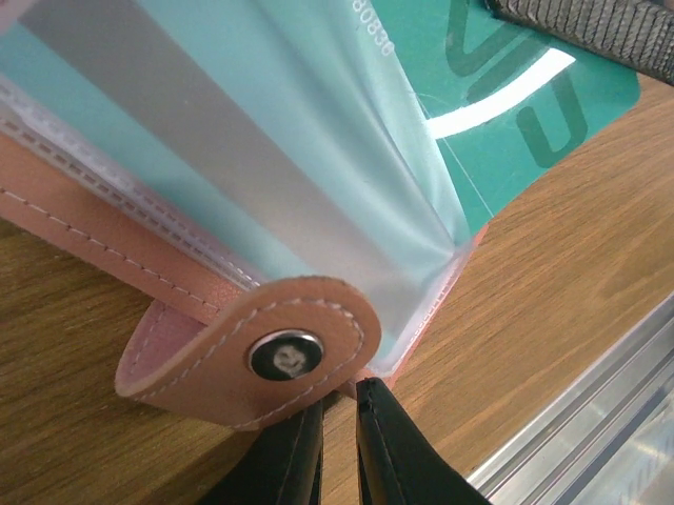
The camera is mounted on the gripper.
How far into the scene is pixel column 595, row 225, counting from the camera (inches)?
6.0 inches

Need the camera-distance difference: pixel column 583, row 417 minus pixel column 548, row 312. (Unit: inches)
1.5 inches

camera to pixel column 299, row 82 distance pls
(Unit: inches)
2.8 inches

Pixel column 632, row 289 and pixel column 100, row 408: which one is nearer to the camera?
pixel column 100, row 408

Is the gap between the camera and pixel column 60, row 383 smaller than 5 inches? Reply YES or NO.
YES

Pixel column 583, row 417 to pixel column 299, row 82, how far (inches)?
7.6 inches

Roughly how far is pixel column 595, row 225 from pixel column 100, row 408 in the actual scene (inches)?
6.4 inches

